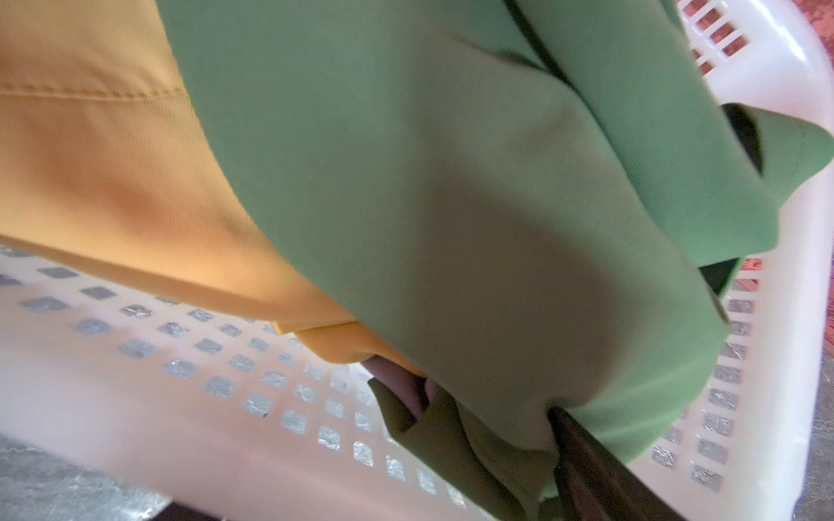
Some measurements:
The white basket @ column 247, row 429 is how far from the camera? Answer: 9.0 centimeters
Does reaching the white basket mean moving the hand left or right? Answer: left
